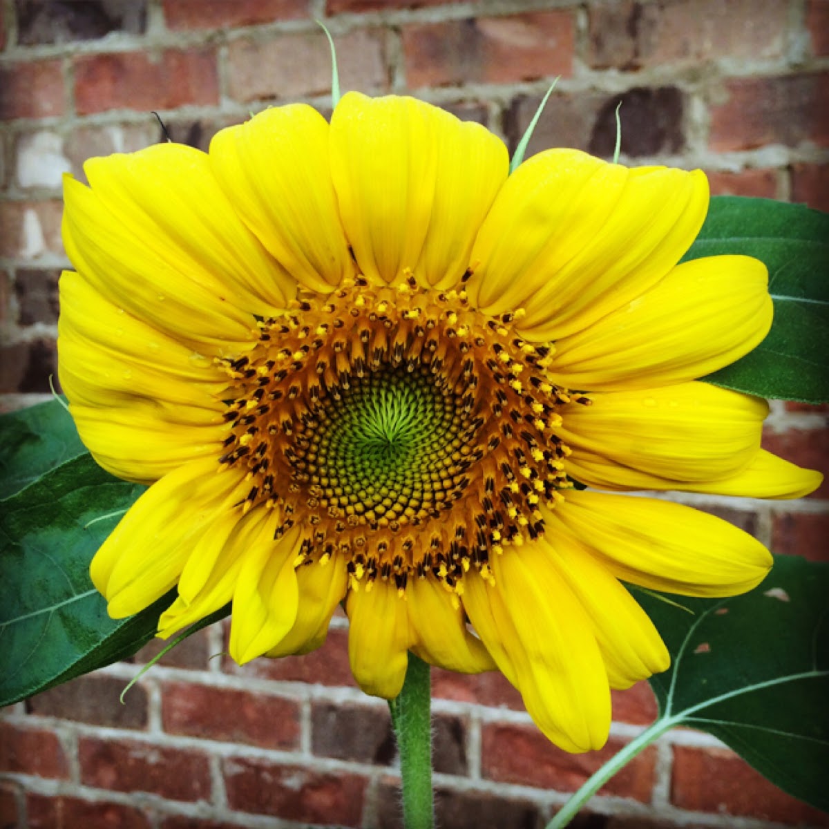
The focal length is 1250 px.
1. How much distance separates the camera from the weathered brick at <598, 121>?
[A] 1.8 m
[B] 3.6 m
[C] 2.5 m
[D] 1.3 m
D
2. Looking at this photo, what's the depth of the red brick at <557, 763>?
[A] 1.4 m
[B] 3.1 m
A
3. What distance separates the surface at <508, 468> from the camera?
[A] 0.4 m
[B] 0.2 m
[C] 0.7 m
C
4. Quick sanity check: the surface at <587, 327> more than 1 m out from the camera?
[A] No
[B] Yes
A
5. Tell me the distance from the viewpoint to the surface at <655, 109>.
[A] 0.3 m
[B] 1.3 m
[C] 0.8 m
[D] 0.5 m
B
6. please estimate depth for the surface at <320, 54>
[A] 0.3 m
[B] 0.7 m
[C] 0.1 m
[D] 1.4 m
D
